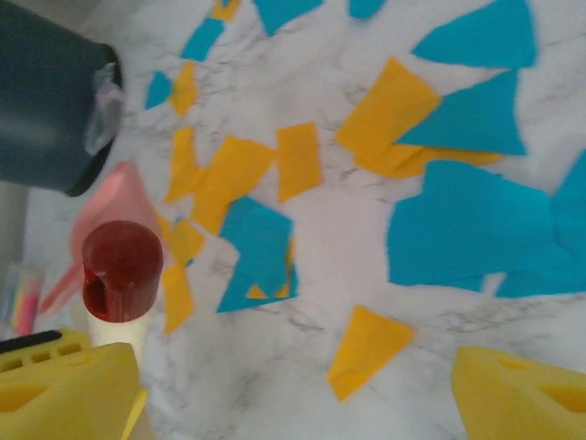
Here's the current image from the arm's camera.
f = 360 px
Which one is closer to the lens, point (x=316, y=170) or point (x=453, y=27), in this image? point (x=453, y=27)
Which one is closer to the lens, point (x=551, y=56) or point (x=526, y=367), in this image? point (x=526, y=367)
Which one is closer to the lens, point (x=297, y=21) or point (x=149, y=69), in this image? point (x=297, y=21)
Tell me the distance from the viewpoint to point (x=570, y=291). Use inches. 6.4
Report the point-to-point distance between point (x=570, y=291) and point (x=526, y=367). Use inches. 4.5
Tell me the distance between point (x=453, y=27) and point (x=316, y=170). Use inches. 4.7
